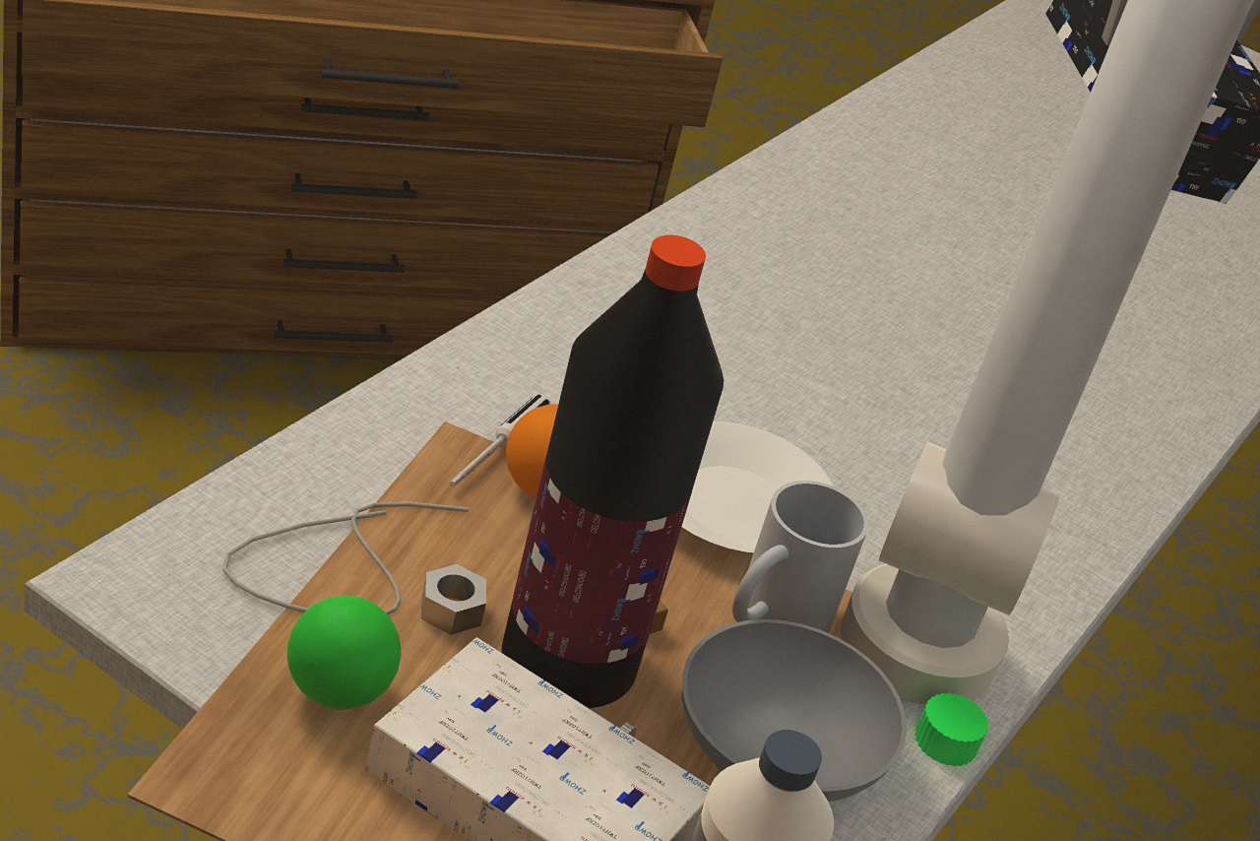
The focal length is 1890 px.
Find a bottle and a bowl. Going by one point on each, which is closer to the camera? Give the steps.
Bottle: pixel (617, 482), depth ≈ 105.6 cm
Bowl: pixel (793, 692), depth ≈ 120.6 cm
Comparison: 105.6 < 120.6
Closer: bottle
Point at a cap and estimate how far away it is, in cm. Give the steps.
Pixel: (951, 729)
Edge pixels: (937, 760), (965, 698)
Size in the image = √((965 - 937)² + (760 - 698)²) = 68 px
Actual size ≈ 4.5 cm
Depth = focal length · actual size / size in the image = 1890 · 4.5 / 68 = 125.1 cm
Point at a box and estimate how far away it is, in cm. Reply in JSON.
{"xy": [527, 760], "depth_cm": 107.1}
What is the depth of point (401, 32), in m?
2.29
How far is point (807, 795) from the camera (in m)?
0.97
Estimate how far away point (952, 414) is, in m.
1.51
